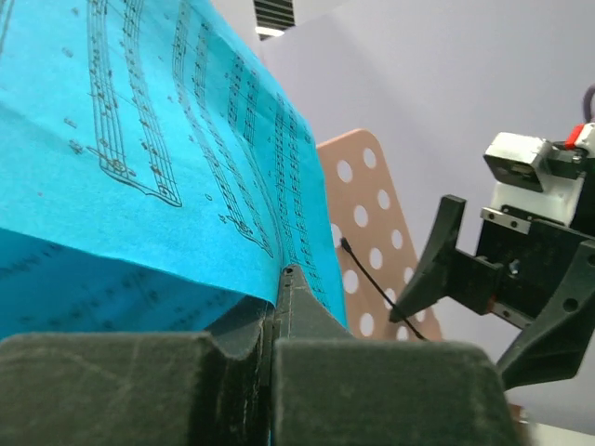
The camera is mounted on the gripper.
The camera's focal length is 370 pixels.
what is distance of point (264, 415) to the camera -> 2.7 inches.
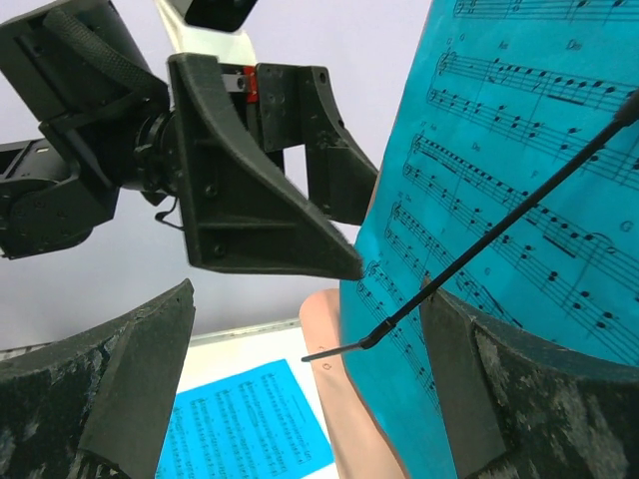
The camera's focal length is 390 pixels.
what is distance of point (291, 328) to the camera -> 31.9 inches.
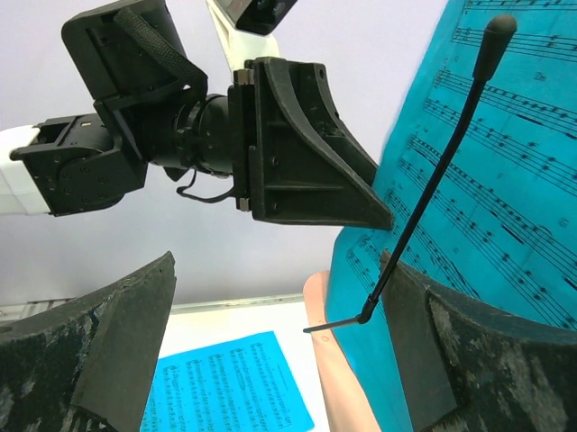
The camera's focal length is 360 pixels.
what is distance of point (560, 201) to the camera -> 4.7 inches.
